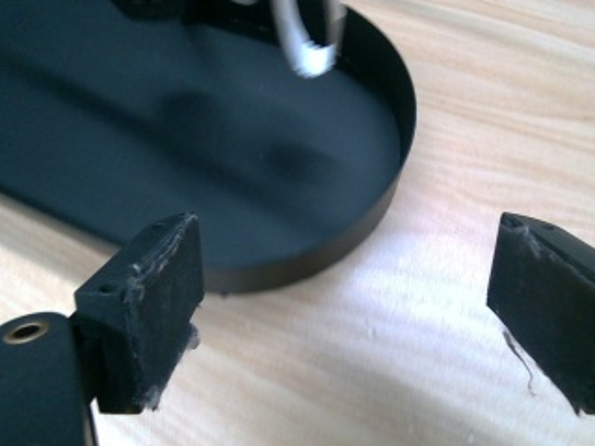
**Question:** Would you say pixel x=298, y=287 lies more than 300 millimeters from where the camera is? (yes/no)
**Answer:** no

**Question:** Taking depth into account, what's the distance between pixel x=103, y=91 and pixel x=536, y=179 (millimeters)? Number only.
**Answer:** 219

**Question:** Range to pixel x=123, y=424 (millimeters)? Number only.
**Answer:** 140

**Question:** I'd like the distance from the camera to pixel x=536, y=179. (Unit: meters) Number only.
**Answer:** 0.182

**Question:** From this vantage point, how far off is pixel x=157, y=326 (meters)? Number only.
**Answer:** 0.075

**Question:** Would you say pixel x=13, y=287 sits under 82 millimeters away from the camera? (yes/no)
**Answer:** no

